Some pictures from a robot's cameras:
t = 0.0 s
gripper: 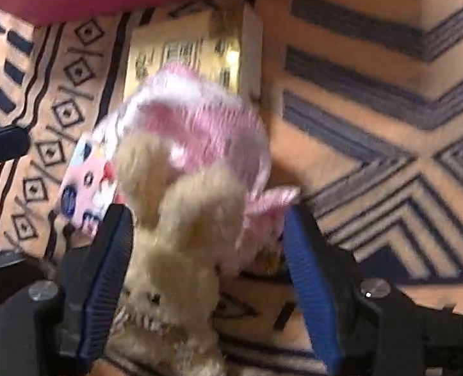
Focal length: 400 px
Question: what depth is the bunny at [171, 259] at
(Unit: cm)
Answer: It's roughly 13.3cm from the lens.

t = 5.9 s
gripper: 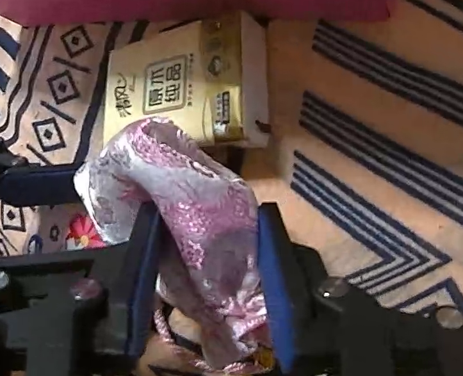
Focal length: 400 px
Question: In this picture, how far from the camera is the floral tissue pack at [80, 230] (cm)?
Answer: About 16.7cm.

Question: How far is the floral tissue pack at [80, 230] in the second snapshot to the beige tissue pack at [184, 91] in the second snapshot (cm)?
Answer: approx 7.8cm

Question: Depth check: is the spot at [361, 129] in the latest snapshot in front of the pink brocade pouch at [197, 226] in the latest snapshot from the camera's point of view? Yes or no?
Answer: No

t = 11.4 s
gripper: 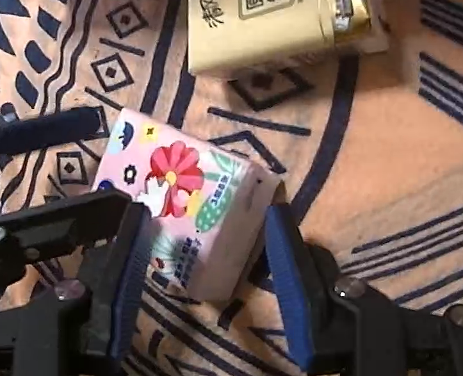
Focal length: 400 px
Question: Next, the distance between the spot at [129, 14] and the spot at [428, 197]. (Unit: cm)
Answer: Just about 18.3cm.

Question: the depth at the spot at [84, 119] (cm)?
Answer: About 18.8cm from the camera.

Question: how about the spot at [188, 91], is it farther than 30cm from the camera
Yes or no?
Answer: No

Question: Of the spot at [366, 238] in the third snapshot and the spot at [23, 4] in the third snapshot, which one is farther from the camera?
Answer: That would be the spot at [23, 4] in the third snapshot.

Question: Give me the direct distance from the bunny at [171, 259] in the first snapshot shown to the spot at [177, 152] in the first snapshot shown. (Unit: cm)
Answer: roughly 4.4cm

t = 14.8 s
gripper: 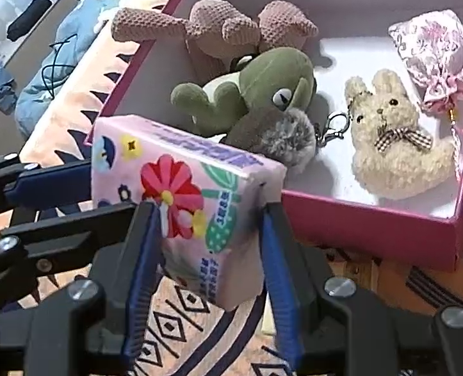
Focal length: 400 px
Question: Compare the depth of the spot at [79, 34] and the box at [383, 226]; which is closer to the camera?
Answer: The box at [383, 226] is closer to the camera.

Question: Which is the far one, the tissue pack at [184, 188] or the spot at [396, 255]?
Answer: It's the spot at [396, 255].

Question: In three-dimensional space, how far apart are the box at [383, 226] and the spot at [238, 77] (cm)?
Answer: The distance is about 20.2cm.

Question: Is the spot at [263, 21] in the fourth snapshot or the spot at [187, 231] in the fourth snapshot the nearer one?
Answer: Going with the spot at [187, 231] in the fourth snapshot.

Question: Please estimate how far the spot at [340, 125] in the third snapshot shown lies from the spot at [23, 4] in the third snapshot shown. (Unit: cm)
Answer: Just about 31.5cm.

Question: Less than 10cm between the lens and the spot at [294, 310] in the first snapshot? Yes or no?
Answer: No

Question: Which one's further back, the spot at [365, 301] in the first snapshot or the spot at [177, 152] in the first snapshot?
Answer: Probably the spot at [177, 152] in the first snapshot.

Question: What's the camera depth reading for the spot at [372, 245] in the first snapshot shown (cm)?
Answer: 15.8cm from the camera.

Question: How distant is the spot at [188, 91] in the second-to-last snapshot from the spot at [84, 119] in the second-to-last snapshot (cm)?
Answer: Just about 5.7cm.

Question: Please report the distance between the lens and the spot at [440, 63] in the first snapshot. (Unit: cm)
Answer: Maybe 14.9cm.

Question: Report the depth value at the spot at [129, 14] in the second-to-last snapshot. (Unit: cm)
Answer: The spot at [129, 14] in the second-to-last snapshot sits about 20.4cm away.

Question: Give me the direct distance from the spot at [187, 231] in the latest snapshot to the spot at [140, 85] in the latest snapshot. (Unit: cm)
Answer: My estimate is 26.5cm.

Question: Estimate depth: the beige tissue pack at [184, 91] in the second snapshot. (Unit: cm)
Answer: Roughly 14.9cm from the viewpoint.

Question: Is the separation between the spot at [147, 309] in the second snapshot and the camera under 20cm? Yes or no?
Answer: Yes

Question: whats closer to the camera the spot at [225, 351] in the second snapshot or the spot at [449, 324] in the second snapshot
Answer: That's the spot at [449, 324] in the second snapshot.

